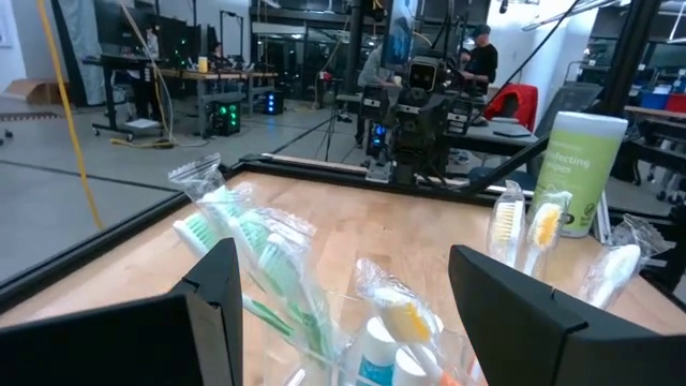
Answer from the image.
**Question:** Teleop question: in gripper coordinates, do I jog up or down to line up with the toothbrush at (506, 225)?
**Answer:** Down.

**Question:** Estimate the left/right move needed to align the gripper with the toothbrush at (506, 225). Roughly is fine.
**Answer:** Right: 9 cm.

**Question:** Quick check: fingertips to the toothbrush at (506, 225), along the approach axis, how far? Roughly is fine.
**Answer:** Approximately 11 cm.

